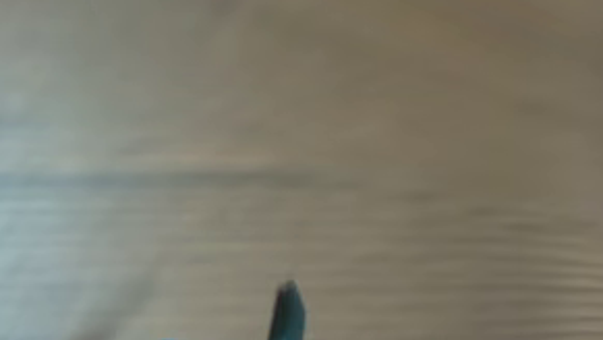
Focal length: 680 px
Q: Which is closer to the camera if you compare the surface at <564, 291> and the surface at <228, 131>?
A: The nearer one is the surface at <228, 131>.
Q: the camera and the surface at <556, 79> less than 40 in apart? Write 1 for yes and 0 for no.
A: 1
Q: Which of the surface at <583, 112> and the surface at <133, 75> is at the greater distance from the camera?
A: It's the surface at <583, 112>.
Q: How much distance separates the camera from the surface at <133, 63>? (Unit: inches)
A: About 13.2 in from the camera.
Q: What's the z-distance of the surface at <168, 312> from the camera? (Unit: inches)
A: 12.7 in.
